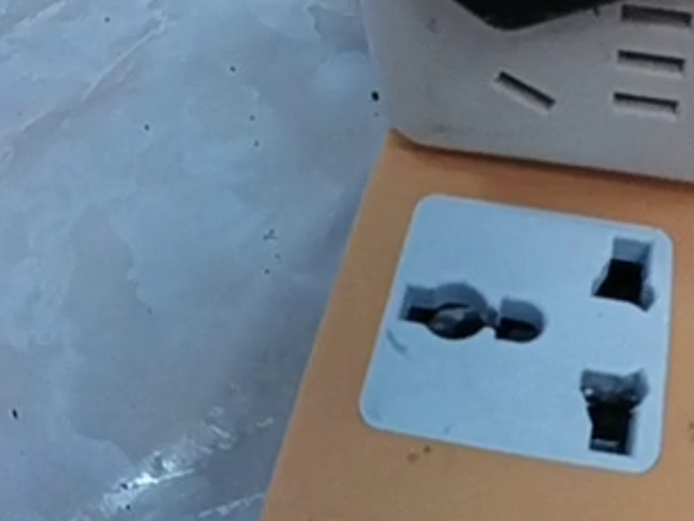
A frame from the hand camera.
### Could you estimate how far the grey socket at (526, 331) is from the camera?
The grey socket at (526, 331) sits about 9.5 centimetres away.

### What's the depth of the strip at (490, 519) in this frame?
The strip at (490, 519) sits about 7.9 centimetres away.

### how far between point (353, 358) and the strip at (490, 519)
The distance is about 2.4 centimetres.

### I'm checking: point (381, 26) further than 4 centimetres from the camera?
yes

